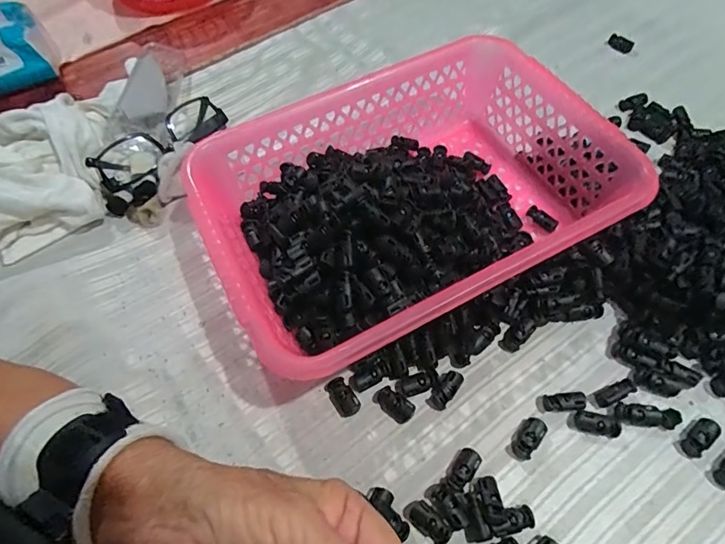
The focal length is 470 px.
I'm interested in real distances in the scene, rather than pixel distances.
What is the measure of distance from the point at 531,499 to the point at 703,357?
15.9cm

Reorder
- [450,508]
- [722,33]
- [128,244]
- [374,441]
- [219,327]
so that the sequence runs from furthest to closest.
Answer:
[722,33] → [128,244] → [219,327] → [374,441] → [450,508]

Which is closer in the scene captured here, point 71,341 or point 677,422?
point 677,422

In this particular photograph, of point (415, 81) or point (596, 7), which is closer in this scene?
point (415, 81)

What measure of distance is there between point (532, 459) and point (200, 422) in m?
0.226

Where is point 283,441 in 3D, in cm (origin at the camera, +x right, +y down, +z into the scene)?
(-5.4, 11.5, 32.0)

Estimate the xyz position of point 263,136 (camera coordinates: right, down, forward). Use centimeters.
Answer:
(-8.0, -11.0, 37.6)

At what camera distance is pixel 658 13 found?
538mm

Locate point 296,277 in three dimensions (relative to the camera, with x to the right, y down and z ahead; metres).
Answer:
(-0.044, 0.004, 0.307)

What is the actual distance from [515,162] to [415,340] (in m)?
0.205

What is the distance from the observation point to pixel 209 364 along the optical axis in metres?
0.349

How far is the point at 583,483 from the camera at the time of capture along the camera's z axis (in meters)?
0.296

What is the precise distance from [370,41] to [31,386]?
0.462 meters

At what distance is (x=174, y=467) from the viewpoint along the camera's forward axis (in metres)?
0.231

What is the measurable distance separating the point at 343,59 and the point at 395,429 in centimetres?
40.0

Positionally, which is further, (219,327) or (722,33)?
(722,33)

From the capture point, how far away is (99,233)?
417mm

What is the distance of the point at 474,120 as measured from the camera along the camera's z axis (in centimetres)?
44.5

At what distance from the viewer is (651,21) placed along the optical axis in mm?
532

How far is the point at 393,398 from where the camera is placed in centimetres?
32.0

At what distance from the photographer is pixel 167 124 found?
0.464 metres

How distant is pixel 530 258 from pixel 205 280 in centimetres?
25.5

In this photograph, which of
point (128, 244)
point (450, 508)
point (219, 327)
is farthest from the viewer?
point (128, 244)
